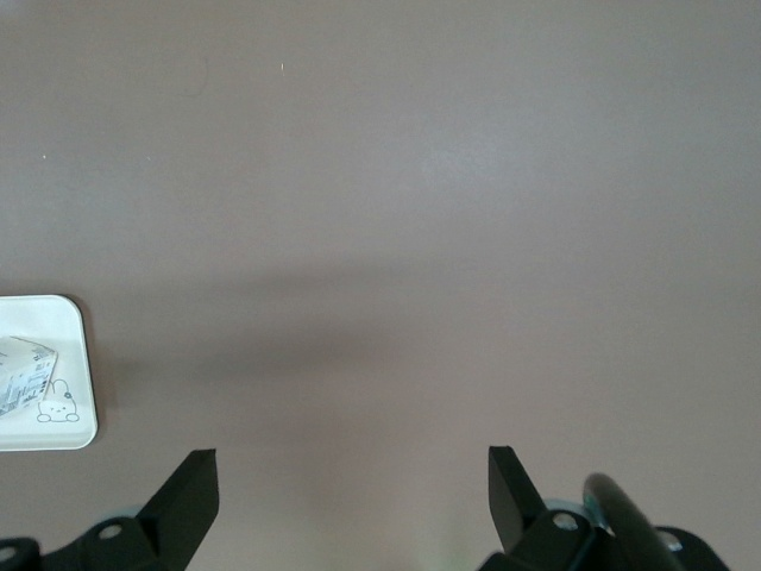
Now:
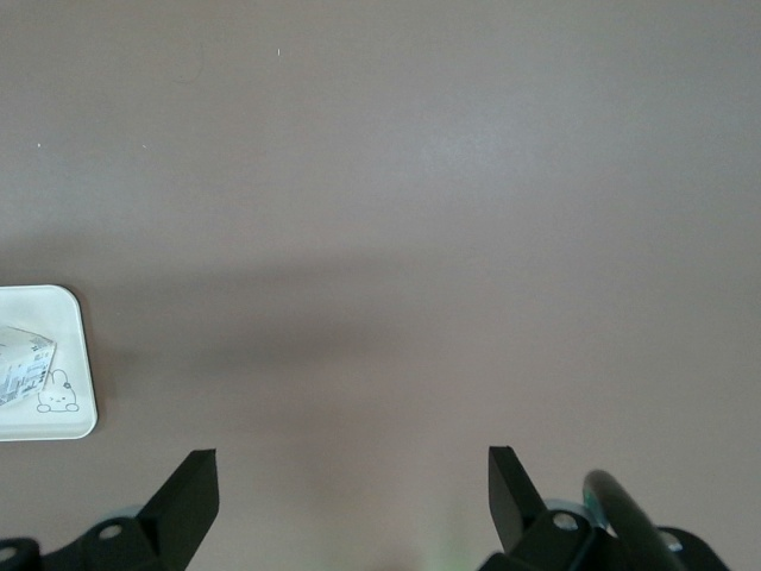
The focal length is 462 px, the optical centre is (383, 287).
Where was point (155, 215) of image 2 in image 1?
[158, 226]
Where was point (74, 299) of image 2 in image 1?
[76, 308]
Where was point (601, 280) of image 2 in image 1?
[600, 292]
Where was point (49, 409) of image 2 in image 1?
[49, 419]
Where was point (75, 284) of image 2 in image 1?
[77, 294]
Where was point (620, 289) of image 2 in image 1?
[619, 301]
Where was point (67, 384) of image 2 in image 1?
[67, 394]
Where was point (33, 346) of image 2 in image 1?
[35, 356]
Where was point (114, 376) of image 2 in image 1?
[115, 386]
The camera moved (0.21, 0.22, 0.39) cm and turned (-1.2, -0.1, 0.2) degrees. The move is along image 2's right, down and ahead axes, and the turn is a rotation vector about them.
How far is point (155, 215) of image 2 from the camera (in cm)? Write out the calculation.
Match in image 1: (158, 226)
Lens distortion: small
Without the rotation = (158, 226) rotated by (1.2, 0.1, -0.2) degrees = (158, 217)
Shift in x = 158 - 155 = 3 px, too small to triangulate
Depth: about 58.5 cm
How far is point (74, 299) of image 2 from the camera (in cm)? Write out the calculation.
Match in image 1: (76, 308)
Lens distortion: small
Without the rotation = (76, 308) rotated by (1.2, 0.1, -0.2) degrees = (77, 299)
Shift in x = 77 - 74 = 3 px, too small to triangulate
Depth: about 60.5 cm
